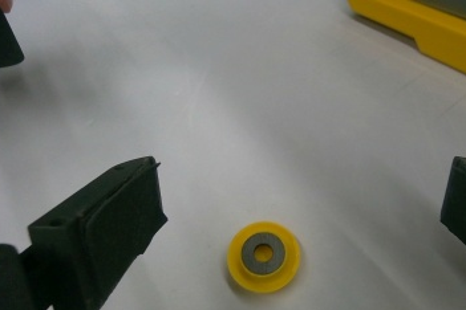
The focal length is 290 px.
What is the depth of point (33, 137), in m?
0.172
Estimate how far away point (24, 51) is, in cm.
23.0
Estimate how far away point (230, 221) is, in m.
0.134
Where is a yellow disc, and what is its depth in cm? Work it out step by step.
Location: (268, 282)
Edges: (227, 257), (299, 257)
Size in pixels = 299 - 227 = 72 px
Real size: about 2.9 cm
Distance from the camera = focal length * real size / size in pixels = 290 * 2.9 / 72 = 11.7 cm
